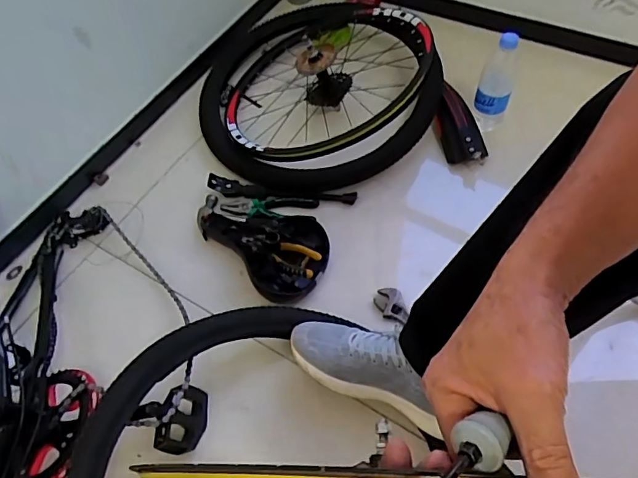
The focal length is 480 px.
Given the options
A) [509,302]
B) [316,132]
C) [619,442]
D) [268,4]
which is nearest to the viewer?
[509,302]

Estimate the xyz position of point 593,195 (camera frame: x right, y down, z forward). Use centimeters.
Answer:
(16.4, -2.6, 28.6)

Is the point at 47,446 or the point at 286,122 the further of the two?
the point at 286,122

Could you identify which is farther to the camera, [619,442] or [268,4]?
[268,4]

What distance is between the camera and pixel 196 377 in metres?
0.747

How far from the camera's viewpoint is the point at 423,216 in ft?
3.132

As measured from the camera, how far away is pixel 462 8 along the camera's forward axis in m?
1.093

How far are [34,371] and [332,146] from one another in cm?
58.7

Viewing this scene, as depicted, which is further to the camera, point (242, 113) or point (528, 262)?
point (242, 113)

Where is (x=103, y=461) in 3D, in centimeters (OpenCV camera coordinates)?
(-26.7, 27.6, 59.3)

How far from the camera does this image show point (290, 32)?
1118mm

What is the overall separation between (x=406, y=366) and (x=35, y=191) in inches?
28.45

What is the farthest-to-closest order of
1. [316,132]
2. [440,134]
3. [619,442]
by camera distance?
[316,132]
[440,134]
[619,442]

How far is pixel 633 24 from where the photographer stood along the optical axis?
1014 millimetres

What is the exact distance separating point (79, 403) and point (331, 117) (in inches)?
28.32

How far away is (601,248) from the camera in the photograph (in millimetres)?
290

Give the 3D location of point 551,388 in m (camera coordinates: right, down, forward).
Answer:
(0.123, 0.079, 0.254)

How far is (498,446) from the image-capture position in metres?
0.252

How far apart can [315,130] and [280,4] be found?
39.8cm

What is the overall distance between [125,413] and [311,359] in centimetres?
25.5

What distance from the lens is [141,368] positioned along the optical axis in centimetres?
64.8

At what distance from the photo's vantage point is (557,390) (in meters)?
0.253

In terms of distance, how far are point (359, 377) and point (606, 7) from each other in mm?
960
